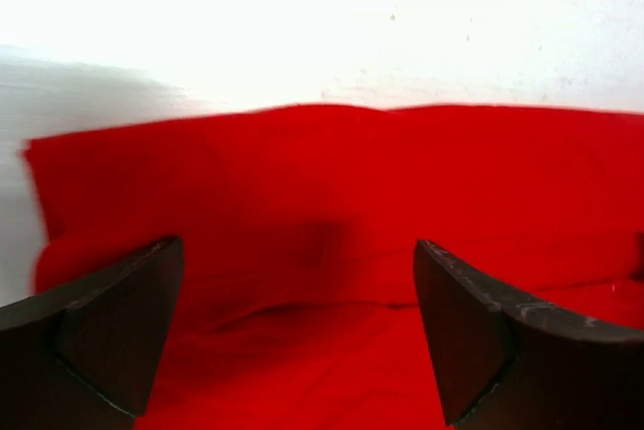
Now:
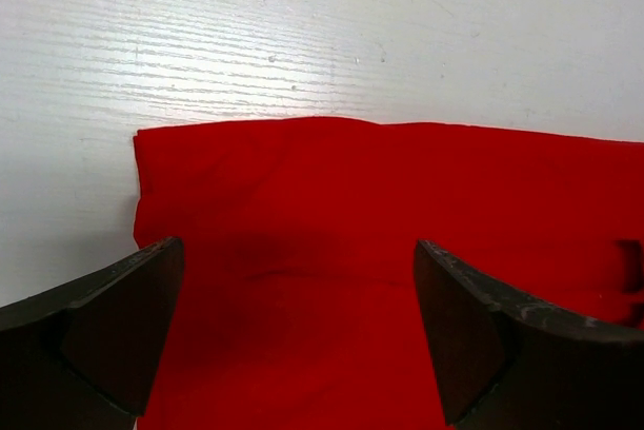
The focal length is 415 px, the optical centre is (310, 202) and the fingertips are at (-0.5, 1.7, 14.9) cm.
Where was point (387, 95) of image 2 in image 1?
[397, 67]
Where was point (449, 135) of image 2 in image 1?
[470, 118]
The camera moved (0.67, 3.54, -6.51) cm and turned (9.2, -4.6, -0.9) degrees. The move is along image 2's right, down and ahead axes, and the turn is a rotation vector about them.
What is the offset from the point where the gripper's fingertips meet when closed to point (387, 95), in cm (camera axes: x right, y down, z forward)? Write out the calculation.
Match in image 1: (397, 67)
Lens distortion: small
Without the rotation = (397, 67) rotated by (-9.2, 4.6, 0.9) degrees = (430, 137)
Disparity in x = 430 − 387 = 43 px
Pixels from centre = 430 − 310 = 120 px
Depth = (focal length × move right − pixels from centre × move ahead) ÷ disparity = (415 × 0.67 − 120 × (-6.51)) ÷ 43 = (278.05 − (-781.2)) ÷ 43 = 1059.25 ÷ 43 = 24.6 cm
Right of the camera = (x − centre x) × depth ÷ focal length = (387 − 310) × 24.6 ÷ 415 = 4.6 cm
Down from the camera = (y − centre y) × depth ÷ focal length = (95 − 202) × 24.6 ÷ 415 = -6.3 cm
Offset = (right, down, depth) − fingertips = (4.6, -6.3, 24.6) − (-0.5, 1.7, 14.9) = (5.1, -8.0, 9.7) cm
Between the fingers? no
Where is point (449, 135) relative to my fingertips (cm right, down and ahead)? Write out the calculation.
Match in image 1: (470, 118)
Lens distortion: small
Without the rotation = (470, 118) rotated by (-9.2, 4.6, 0.9) degrees = (507, 187)
Disparity in x = 507 − 449 = 58 px
Pixels from centre = 507 − 310 = 197 px
Depth = (focal length × move right − pixels from centre × move ahead) ÷ disparity = (415 × 0.67 − 197 × (-6.51)) ÷ 58 = (278.05 − (-1282.47)) ÷ 58 = 1560.52 ÷ 58 = 26.9 cm
Right of the camera = (x − centre x) × depth ÷ focal length = (449 − 310) × 26.9 ÷ 415 = 9.0 cm
Down from the camera = (y − centre y) × depth ÷ focal length = (135 − 202) × 26.9 ÷ 415 = -4.3 cm
Offset = (right, down, depth) − fingertips = (9.0, -4.3, 26.9) − (-0.5, 1.7, 14.9) = (9.5, -6.0, 12.0) cm
Between the fingers? no
